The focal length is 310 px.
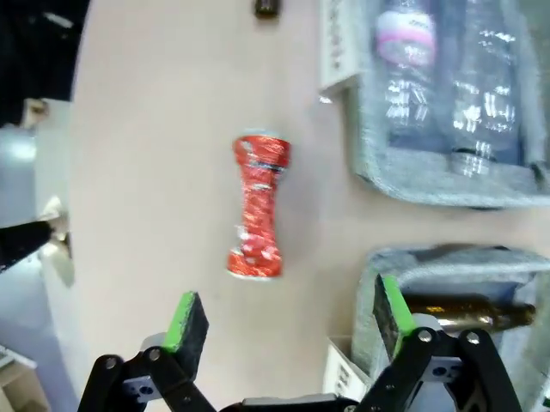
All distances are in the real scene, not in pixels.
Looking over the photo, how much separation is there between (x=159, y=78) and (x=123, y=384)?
0.300m

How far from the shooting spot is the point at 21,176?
121.0cm

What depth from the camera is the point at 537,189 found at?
23.2 centimetres

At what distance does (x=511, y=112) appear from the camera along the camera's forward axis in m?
0.257

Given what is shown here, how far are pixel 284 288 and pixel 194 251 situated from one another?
98 mm

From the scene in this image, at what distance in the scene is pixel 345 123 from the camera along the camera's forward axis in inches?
11.24

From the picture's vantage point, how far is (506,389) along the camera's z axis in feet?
0.201

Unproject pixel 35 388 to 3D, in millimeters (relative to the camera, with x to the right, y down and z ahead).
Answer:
(-1609, 1198, 1384)

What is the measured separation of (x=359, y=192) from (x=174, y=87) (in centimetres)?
21.6

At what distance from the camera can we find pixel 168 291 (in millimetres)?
314

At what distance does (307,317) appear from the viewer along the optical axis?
30.3cm

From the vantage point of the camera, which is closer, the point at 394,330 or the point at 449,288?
the point at 394,330

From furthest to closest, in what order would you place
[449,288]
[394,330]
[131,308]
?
[131,308] → [449,288] → [394,330]

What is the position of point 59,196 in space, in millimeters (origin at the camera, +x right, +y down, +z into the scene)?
(-1000, -63, 1208)

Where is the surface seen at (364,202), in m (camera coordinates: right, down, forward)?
(0.086, -0.007, 0.290)

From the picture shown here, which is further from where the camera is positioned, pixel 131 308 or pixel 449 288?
pixel 131 308

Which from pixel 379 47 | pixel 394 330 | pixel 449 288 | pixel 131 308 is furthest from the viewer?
pixel 131 308

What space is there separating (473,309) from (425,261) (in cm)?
8.6

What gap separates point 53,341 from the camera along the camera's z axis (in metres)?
1.336

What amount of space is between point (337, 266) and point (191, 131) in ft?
0.646

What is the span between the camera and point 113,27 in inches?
11.65

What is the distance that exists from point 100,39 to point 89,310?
1.101 ft
